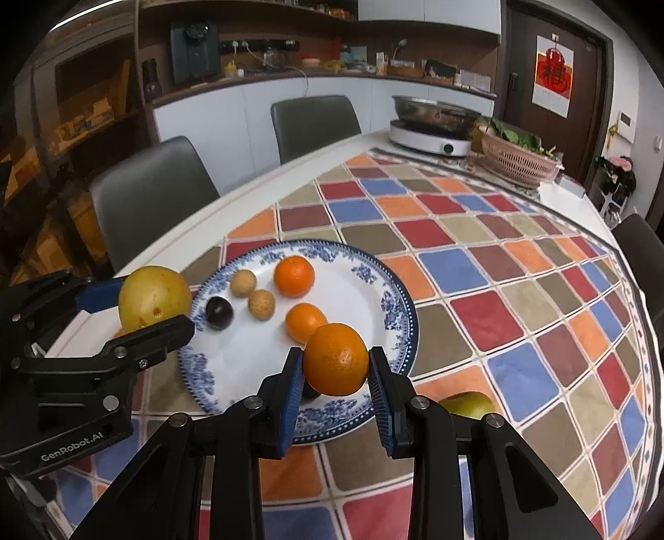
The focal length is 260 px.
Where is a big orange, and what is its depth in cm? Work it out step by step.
Position in the image: (294, 276)
Opposite edges: (273, 276), (314, 276)
Size in the image = 314 - 273 = 41 px
True size ≈ 3.9 cm
Distance from the camera = focal length × true size / size in the image = 260 × 3.9 / 41 = 24.7 cm
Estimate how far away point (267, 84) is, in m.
0.816
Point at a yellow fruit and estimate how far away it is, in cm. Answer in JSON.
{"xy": [153, 293], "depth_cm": 11.2}
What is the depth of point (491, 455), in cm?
4.8
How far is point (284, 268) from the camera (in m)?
0.234
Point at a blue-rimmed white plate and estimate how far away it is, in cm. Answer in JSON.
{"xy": [224, 366], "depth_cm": 19.3}
